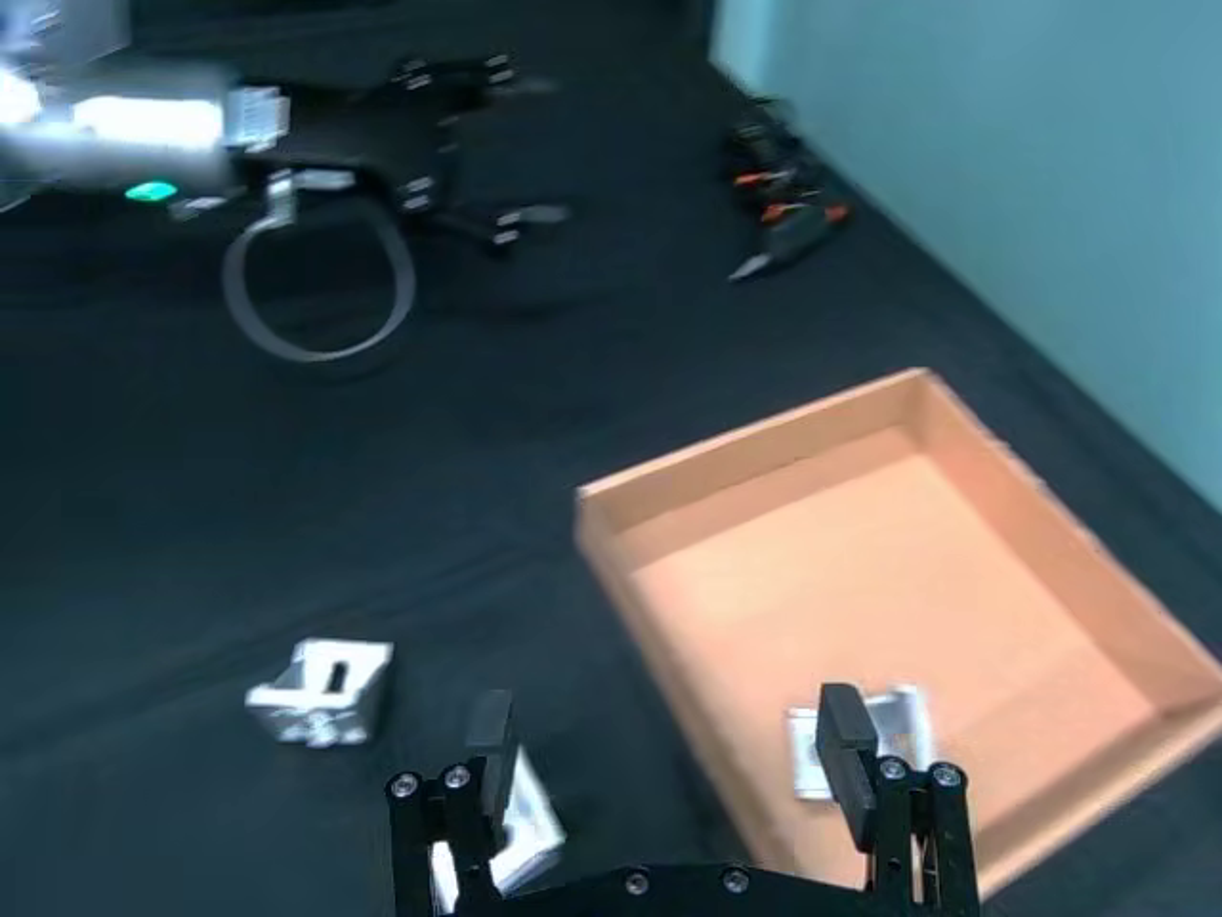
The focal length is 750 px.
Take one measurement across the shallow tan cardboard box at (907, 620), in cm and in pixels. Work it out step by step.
Actual size ≈ 20.3 cm
Edge pixels: (791, 413), (1041, 858)
Size in the image = √((1041 − 791)² + (858 − 413)²) = 510 px
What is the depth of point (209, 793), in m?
0.28
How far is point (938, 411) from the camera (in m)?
0.39
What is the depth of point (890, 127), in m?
0.88
